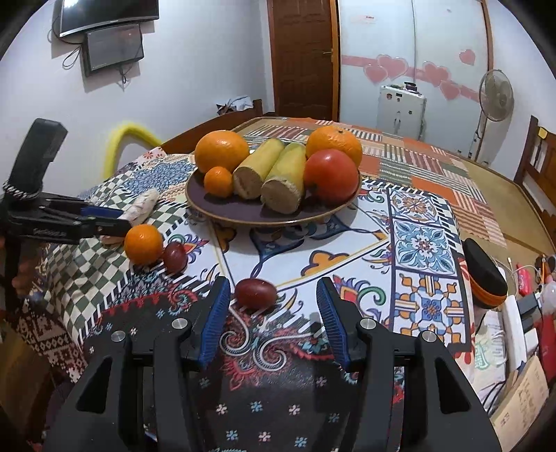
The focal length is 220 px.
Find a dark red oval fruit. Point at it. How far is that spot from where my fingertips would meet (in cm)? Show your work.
Where the fingertips would meet: at (273, 289), depth ≈ 12.9 cm
Dark red oval fruit: at (256, 294), depth ≈ 12.8 cm
Forward = object depth − fingertip depth = 12.8 − 12.9 = -0.1 cm
Right of the fingertips ≈ -1.0 cm
Down from the fingertips ≈ 0.3 cm
Total distance = √(forward² + right² + down²) = √((-0.1)² + (-1.0)² + 0.3²) = 1.0 cm
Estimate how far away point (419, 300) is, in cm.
12.6
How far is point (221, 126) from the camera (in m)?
1.005
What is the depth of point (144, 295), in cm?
14.3
